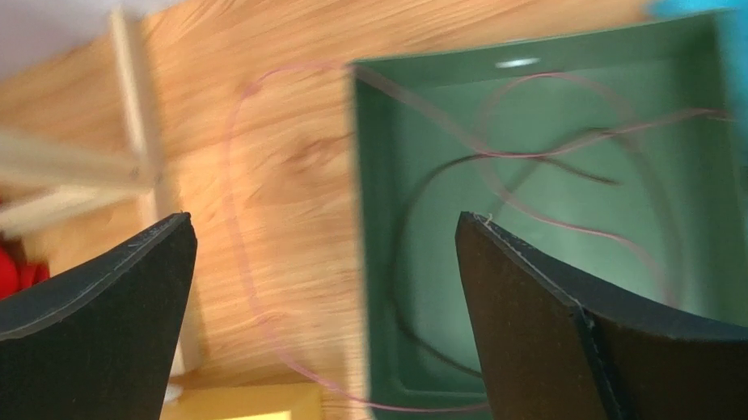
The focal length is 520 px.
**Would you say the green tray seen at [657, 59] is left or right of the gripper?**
Right

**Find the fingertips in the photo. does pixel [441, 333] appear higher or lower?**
Lower

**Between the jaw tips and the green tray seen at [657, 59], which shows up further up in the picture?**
The green tray seen at [657, 59]

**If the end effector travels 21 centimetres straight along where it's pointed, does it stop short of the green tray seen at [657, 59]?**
No

